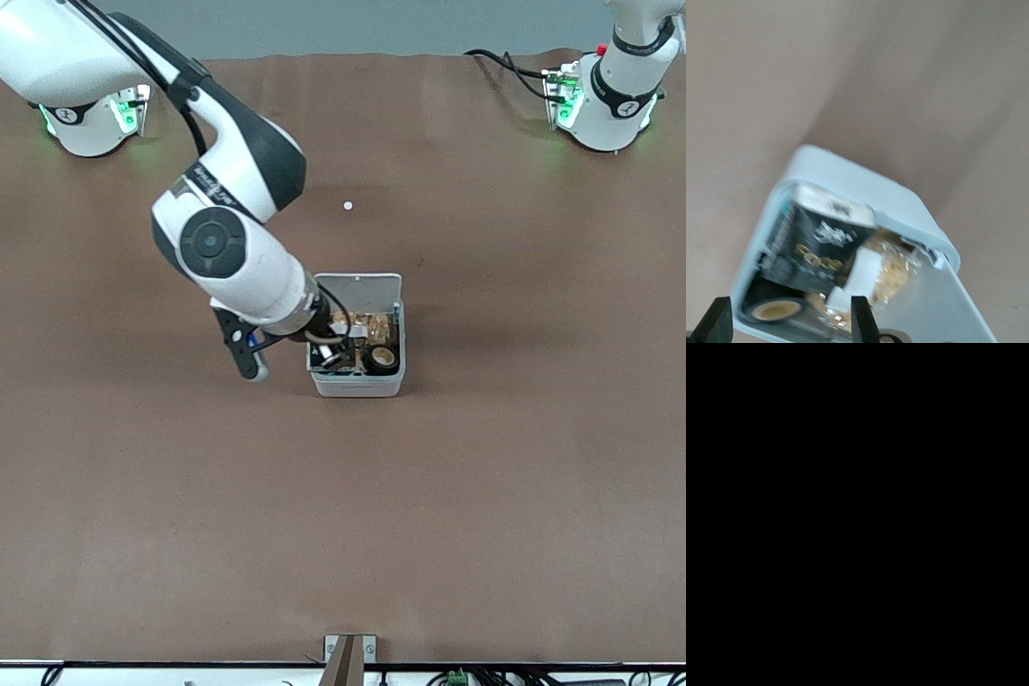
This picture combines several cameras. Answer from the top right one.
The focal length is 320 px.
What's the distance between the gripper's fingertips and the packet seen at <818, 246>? 0.052 meters away.
